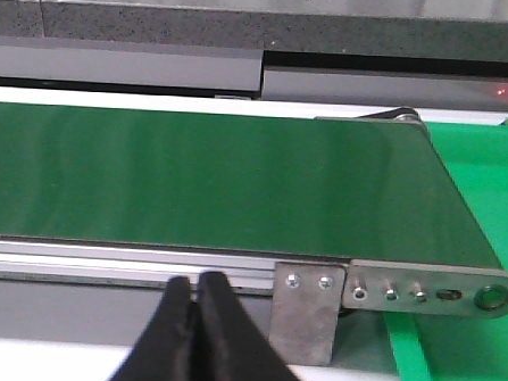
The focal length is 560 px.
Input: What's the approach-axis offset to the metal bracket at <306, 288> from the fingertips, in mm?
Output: Roughly 139 millimetres ahead of the tips.
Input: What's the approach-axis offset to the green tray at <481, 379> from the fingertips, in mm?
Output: Roughly 140 millimetres ahead of the tips.
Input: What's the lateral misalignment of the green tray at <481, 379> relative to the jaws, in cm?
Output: 15 centimetres right, roughly.
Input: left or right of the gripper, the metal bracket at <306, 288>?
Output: Right!
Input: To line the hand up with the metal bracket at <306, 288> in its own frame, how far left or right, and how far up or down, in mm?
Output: You'd move 52 millimetres right and 83 millimetres down.
